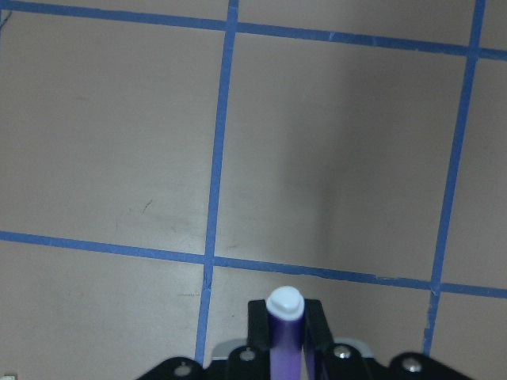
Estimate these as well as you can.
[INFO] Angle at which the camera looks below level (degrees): 84
